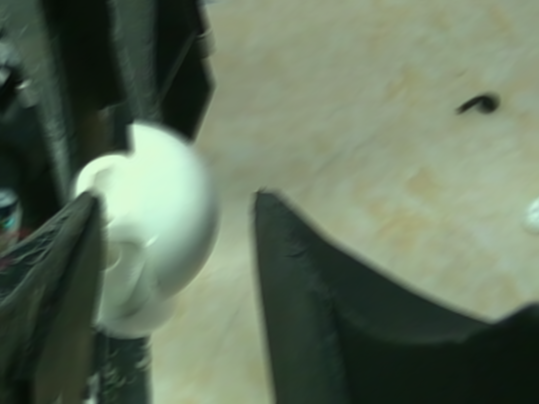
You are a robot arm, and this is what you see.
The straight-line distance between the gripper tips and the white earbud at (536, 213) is 15 inches.
